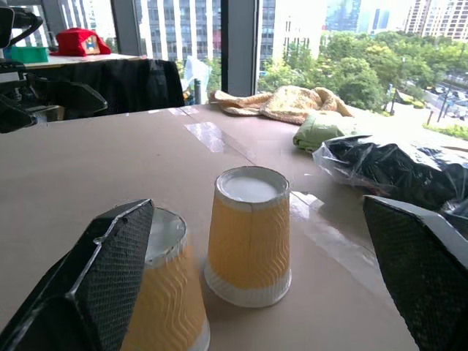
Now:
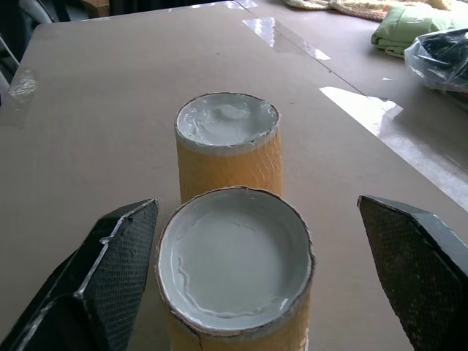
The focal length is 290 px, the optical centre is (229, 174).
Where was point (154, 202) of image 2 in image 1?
on the gripper
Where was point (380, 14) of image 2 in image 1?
[300, 119]
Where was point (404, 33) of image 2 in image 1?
[317, 136]
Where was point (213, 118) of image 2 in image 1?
hidden
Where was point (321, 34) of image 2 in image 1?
[252, 136]
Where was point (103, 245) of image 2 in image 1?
on the gripper
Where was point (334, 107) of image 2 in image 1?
hidden
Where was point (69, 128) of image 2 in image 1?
out of view
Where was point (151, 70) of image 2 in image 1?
[91, 173]
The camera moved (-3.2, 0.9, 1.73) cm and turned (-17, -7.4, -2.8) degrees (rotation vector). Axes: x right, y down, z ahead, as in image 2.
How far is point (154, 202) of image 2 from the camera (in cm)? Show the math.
Same point in image 1: it moves with the camera, so can't triangulate
Depth by eye ≈ 10.1 cm
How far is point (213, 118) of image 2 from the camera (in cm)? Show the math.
Same point in image 1: hidden, so can't triangulate
Depth by eye ≈ 14.9 cm
